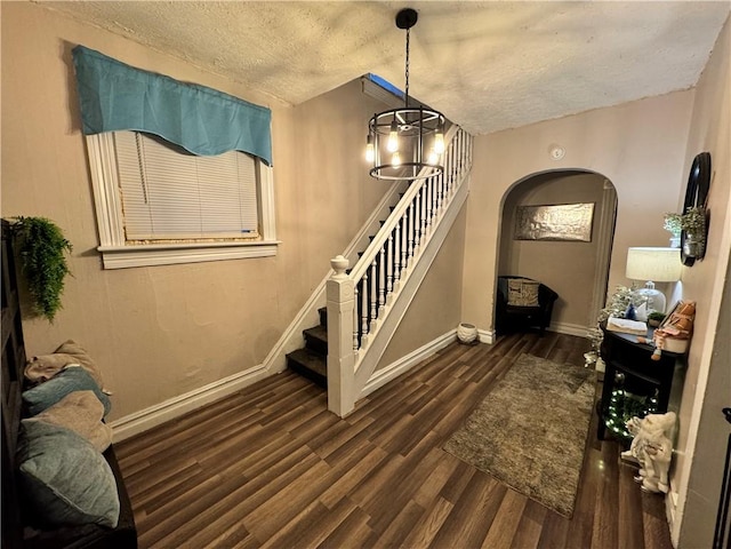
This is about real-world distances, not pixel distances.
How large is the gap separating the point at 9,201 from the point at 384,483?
258cm

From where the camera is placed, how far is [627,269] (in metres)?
2.21

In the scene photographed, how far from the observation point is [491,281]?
12.0 feet

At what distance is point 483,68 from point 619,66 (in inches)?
38.0

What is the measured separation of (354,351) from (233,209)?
5.15 feet

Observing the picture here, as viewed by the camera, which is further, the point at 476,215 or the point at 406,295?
the point at 476,215

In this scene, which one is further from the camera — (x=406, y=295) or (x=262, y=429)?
(x=406, y=295)

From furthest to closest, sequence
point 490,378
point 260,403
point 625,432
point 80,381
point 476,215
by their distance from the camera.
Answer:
point 476,215
point 490,378
point 260,403
point 625,432
point 80,381

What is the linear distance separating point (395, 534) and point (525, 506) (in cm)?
74

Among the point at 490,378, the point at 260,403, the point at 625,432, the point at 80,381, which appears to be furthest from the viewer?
the point at 490,378

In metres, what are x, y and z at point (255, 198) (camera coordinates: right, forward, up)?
(-0.99, 2.61, 0.68)

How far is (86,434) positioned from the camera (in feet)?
4.18

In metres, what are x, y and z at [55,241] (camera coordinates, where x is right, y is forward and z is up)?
(-1.66, 1.55, 0.17)

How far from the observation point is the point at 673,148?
2.46 m

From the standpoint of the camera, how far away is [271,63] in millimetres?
2098

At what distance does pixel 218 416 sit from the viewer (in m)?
2.28

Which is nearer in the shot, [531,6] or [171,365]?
[531,6]

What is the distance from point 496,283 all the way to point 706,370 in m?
2.49

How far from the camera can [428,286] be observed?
3.19 metres

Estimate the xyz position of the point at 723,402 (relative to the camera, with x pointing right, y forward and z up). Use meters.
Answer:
(1.49, 1.21, -0.53)

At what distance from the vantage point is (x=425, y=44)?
1881 millimetres

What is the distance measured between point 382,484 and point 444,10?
107 inches

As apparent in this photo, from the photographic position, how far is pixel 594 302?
3930 millimetres
